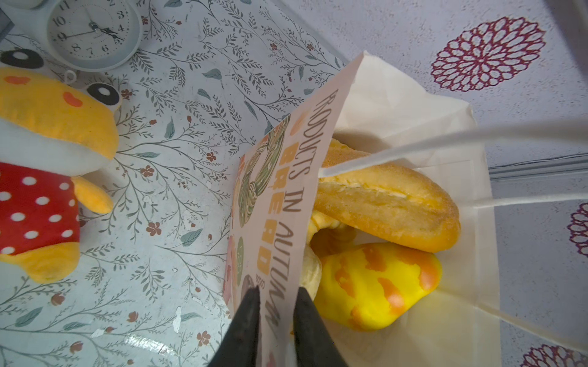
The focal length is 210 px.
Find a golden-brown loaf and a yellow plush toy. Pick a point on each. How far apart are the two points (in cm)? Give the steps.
Golden-brown loaf: at (382, 199), depth ≈ 15.8 cm
Yellow plush toy: at (58, 126), depth ≈ 19.6 cm
Gap across the image ≈ 29.5 cm
Depth gap = 19.6 - 15.8 = 3.8 cm
Straight-line distance = √(gap across the image² + depth gap²) = √(29.5² + 3.8²) = 29.7 cm
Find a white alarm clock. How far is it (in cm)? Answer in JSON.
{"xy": [88, 32], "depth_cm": 22.9}
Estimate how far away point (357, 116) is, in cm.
17.3
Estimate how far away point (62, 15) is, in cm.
20.3
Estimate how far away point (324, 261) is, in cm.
19.5
